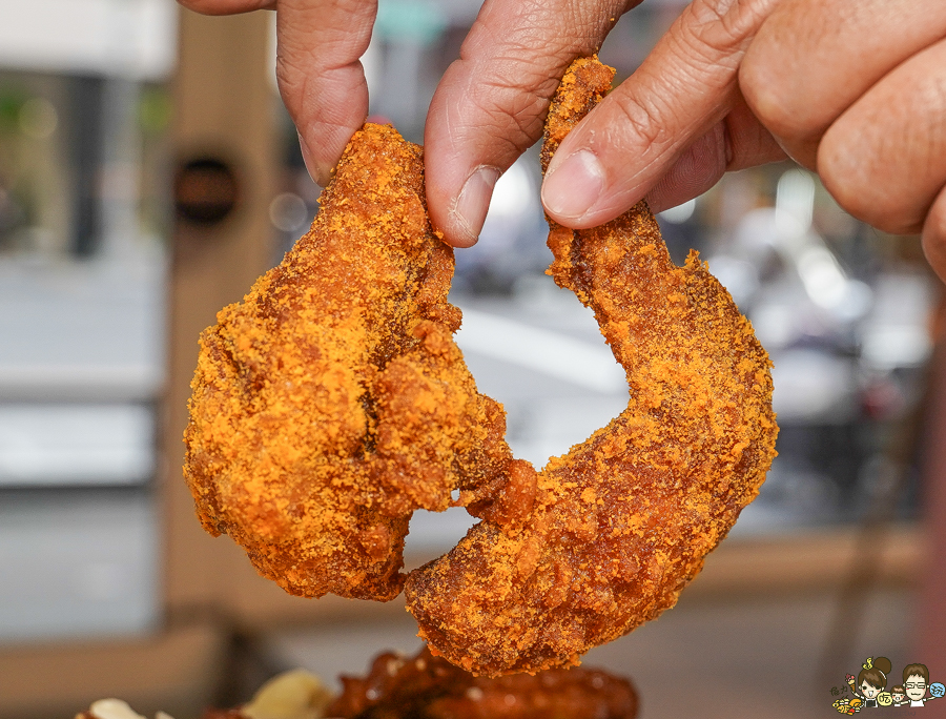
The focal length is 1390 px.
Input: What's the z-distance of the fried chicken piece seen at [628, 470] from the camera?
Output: 0.24 m
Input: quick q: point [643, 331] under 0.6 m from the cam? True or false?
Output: true
